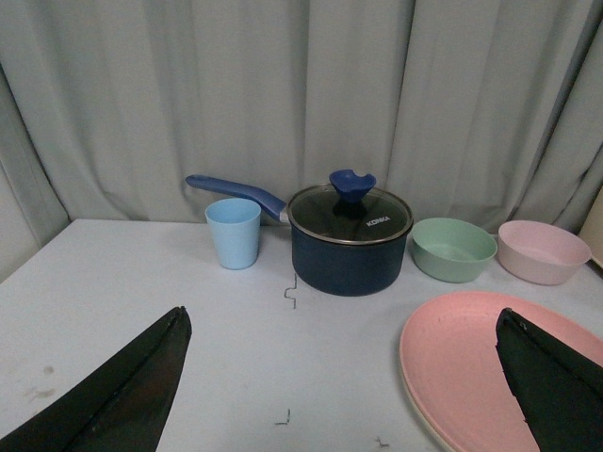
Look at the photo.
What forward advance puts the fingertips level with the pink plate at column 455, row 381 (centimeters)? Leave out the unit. 17.4
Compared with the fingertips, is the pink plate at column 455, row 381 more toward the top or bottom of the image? bottom
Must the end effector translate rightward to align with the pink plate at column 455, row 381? yes
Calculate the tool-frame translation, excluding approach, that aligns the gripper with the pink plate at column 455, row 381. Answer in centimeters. 14.7 to the right, then 25.1 down
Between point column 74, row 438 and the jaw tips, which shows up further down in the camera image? point column 74, row 438
